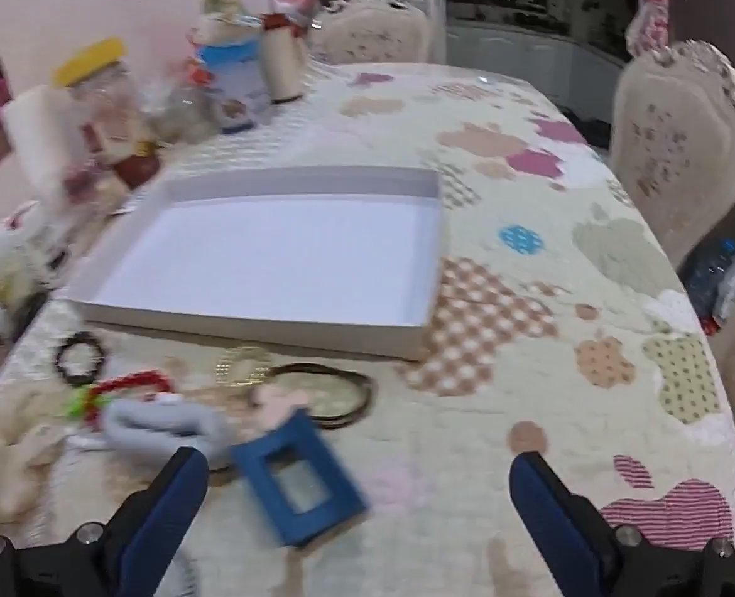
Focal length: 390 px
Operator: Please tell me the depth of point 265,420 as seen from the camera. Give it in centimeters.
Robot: 22.1 cm
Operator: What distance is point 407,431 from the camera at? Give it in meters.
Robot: 0.214 m
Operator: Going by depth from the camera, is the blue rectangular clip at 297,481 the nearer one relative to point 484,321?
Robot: Yep
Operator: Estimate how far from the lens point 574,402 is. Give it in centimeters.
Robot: 21.5 cm
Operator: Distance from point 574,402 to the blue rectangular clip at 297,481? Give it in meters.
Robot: 0.179 m
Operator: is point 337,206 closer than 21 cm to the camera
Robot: Nope
